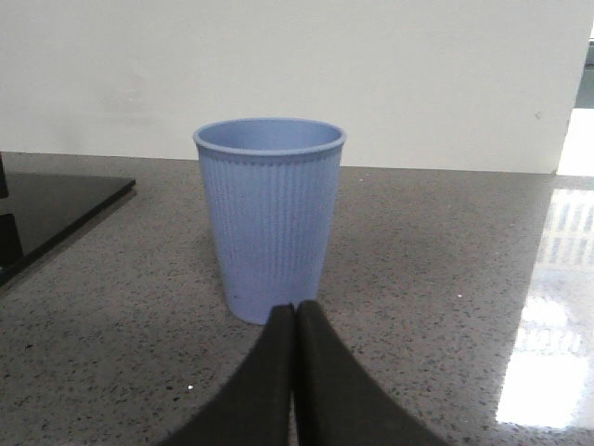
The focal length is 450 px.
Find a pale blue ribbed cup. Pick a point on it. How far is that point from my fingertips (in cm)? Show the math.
Where the fingertips would meet: at (303, 336), depth ≈ 11.7 cm
Pale blue ribbed cup: at (270, 218), depth ≈ 22.8 cm
Ahead = object depth - fingertip depth = 22.8 - 11.7 = 11.1 cm
Right of the fingertips ≈ -1.6 cm
Down from the fingertips ≈ -2.9 cm
Distance = √(ahead² + right² + down²) = √(11.1² + (-1.6)² + (-2.9)²) = 11.6 cm
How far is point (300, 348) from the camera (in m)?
0.093
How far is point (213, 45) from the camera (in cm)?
53.2
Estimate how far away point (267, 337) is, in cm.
9.4
